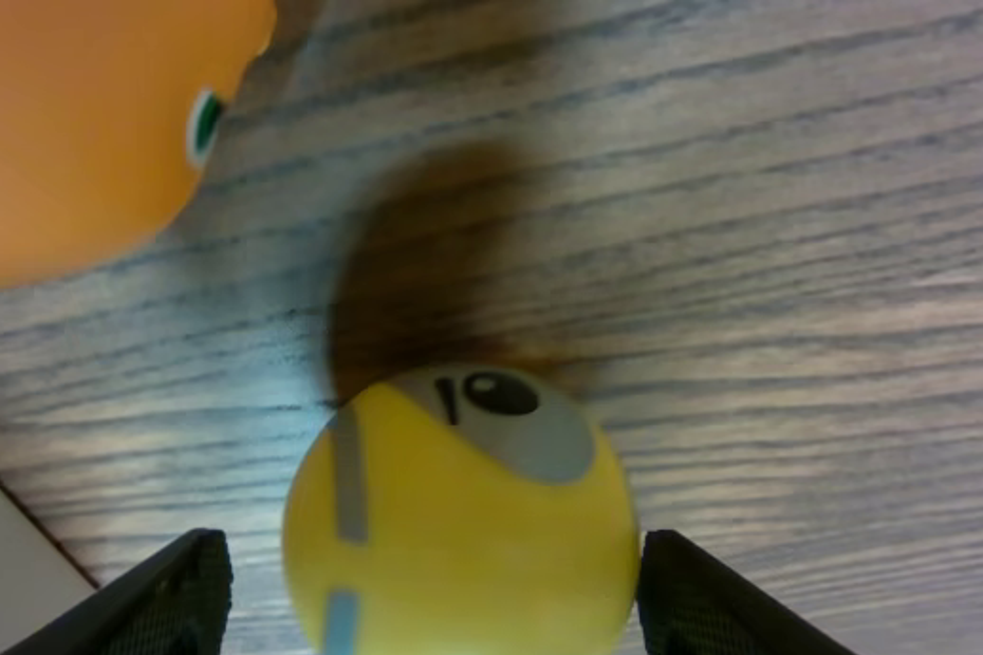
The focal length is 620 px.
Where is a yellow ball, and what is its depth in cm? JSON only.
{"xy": [460, 538], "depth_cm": 8.4}
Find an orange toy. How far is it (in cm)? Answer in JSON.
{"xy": [21, 112], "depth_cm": 4.6}
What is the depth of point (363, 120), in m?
0.096
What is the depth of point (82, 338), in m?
0.115
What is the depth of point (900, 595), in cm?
16.9
